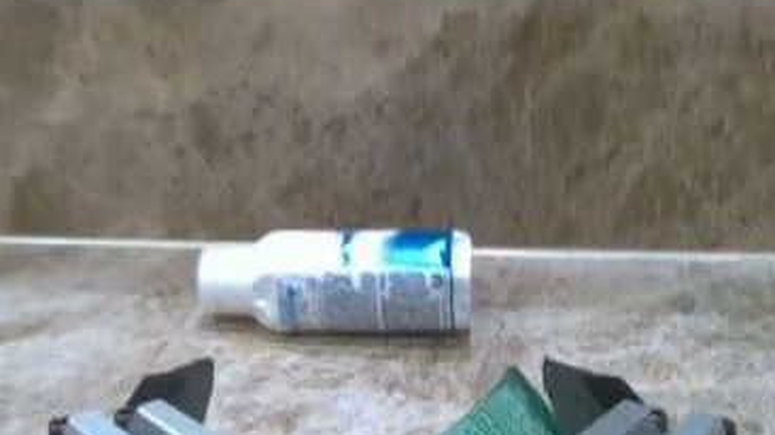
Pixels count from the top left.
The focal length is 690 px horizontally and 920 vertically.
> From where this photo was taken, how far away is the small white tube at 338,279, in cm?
About 34.1 centimetres.
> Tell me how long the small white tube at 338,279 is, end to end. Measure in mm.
About 141 millimetres.
